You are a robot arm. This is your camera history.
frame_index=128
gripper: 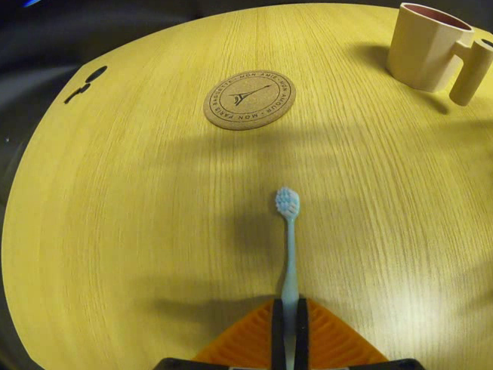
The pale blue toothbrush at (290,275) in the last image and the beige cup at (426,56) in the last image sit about 23.9 centimetres from each other.
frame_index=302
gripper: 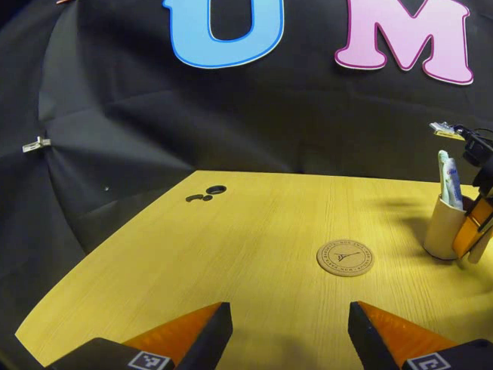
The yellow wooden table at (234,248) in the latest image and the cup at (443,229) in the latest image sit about 34.0 centimetres from each other.
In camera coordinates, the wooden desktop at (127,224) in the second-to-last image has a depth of 18.9 centimetres.
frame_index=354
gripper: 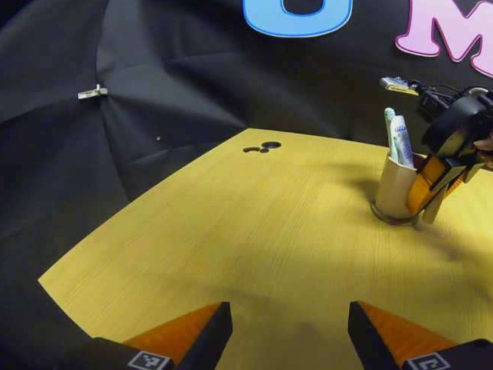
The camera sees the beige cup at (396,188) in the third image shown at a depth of 30.7 centimetres.
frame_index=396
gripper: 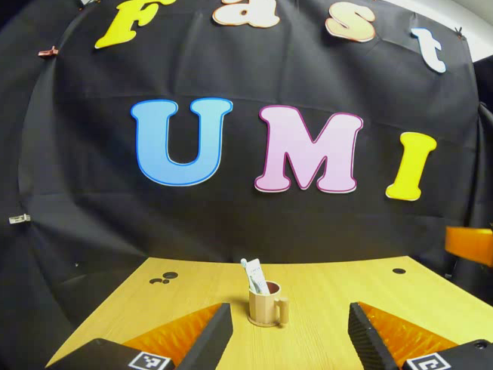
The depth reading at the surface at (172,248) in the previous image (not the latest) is 31.9 centimetres.
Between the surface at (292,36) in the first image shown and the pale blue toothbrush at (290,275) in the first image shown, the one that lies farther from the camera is the surface at (292,36) in the first image shown.
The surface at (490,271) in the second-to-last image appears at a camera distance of 19.1 centimetres.
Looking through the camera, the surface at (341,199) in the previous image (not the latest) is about 39.9 centimetres away.
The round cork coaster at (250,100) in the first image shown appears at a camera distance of 22.0 centimetres.
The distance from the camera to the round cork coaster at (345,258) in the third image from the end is 32.3 centimetres.
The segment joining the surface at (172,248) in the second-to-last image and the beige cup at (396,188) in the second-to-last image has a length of 33.8 centimetres.
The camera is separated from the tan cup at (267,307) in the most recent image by 48.2 centimetres.
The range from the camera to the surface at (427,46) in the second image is 35.2 centimetres.
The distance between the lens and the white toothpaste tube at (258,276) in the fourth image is 49.1 centimetres.
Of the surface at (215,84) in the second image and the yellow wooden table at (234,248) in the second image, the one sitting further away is the surface at (215,84) in the second image.
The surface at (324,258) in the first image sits 14.1 centimetres from the camera.
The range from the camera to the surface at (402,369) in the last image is 5.3 centimetres.
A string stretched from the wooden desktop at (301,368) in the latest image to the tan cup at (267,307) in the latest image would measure 18.5 centimetres.
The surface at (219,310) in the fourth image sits 13.4 centimetres from the camera.
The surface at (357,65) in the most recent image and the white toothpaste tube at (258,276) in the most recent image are 83.8 centimetres apart.
